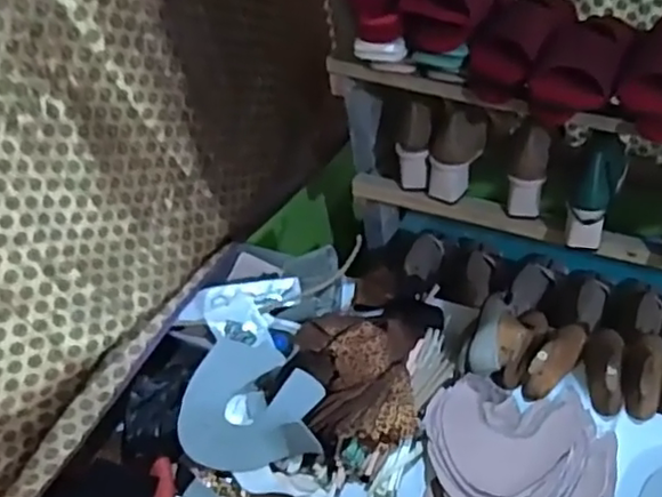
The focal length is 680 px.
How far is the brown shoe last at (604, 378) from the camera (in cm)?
91.9
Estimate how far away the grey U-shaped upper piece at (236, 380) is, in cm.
89.1
